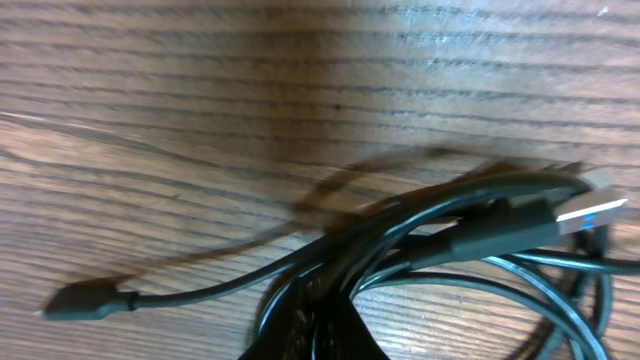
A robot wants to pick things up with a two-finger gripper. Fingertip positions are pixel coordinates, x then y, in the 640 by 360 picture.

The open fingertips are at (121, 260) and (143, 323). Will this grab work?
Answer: Yes

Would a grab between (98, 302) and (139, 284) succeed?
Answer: No

